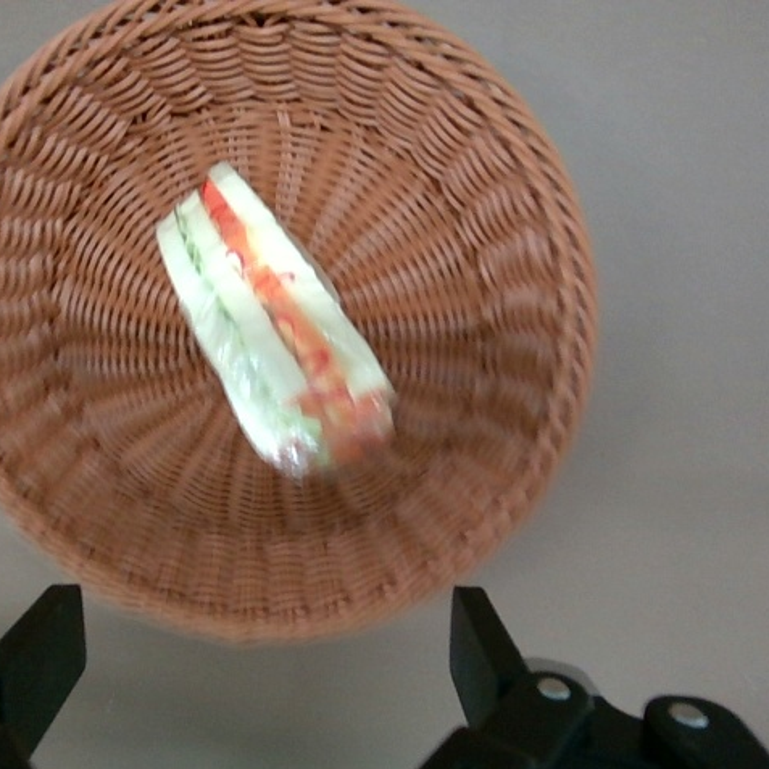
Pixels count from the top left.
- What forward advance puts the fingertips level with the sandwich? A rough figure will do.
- 6 cm
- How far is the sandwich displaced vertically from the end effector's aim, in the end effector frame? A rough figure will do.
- Up: 6 cm
